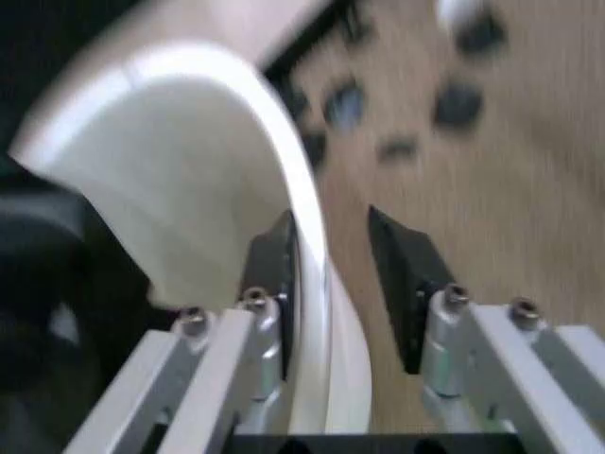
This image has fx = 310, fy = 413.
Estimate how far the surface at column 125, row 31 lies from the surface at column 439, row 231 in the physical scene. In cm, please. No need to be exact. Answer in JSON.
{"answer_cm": 41}
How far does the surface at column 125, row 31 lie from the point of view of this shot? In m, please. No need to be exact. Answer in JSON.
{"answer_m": 0.37}
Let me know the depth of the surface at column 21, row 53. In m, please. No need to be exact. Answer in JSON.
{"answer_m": 0.32}
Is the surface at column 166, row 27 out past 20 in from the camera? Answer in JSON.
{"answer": false}
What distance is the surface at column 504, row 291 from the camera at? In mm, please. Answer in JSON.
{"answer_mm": 316}
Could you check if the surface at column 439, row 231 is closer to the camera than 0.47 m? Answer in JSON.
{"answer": true}
